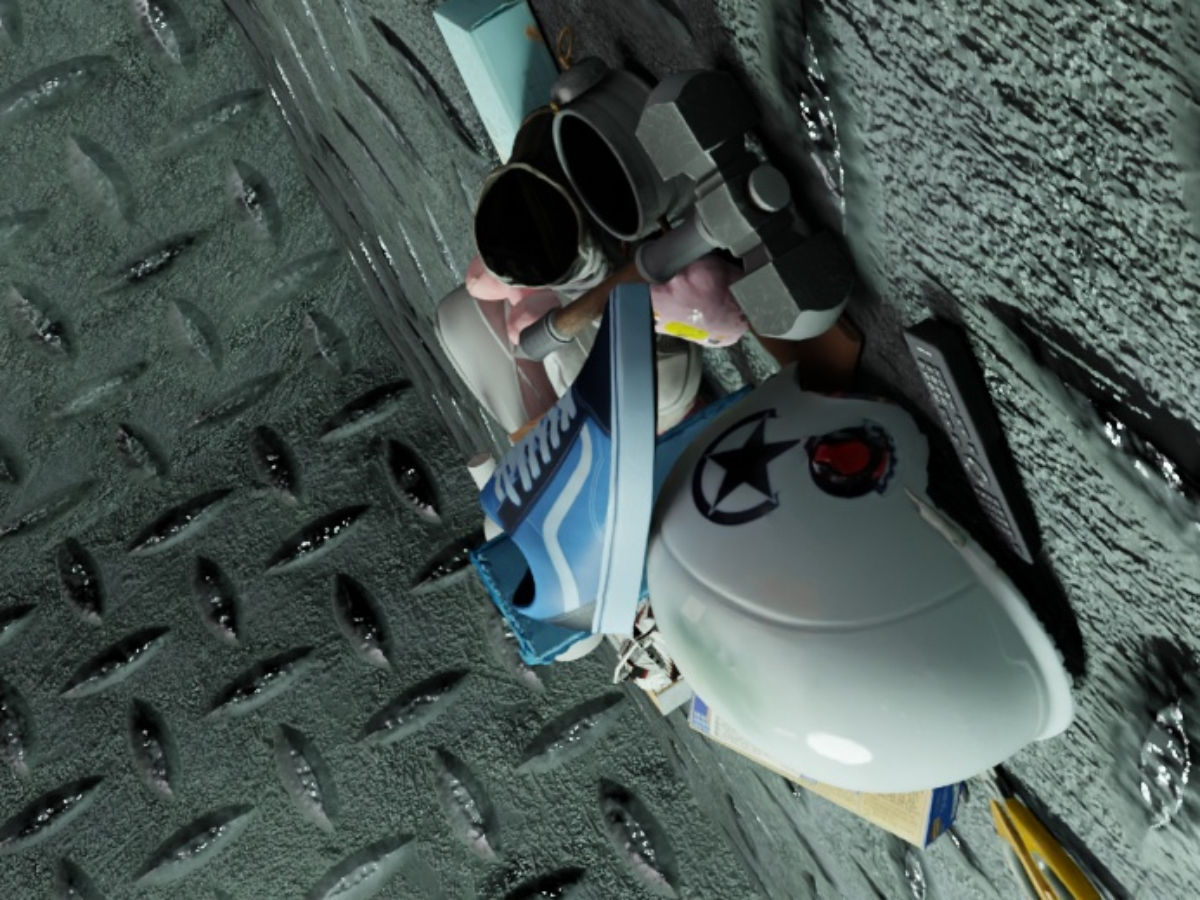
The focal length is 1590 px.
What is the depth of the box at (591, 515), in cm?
107.6
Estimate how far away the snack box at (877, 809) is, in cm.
116.5
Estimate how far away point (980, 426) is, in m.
0.760
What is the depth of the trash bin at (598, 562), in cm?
132.6
